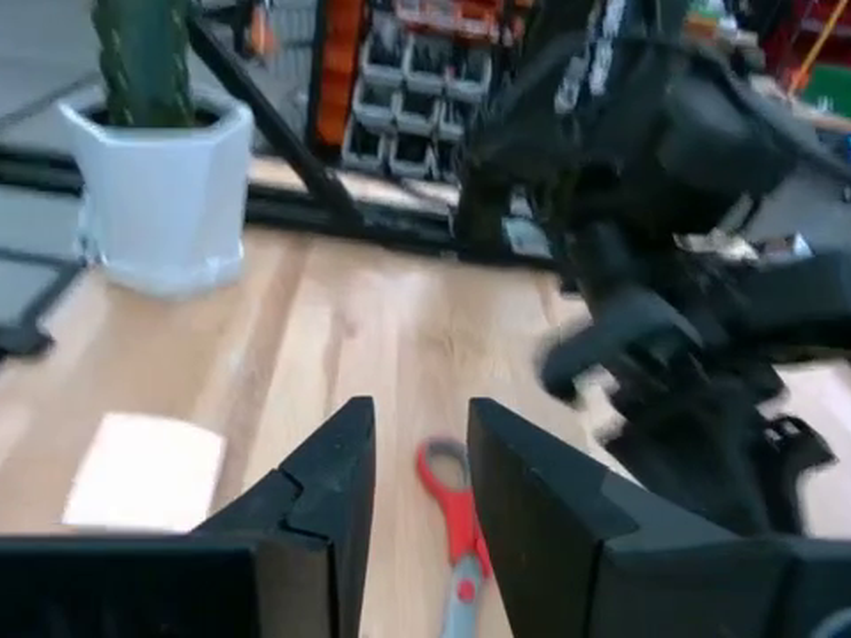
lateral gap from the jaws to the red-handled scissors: right 4.8 cm
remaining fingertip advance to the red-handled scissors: 15.6 cm
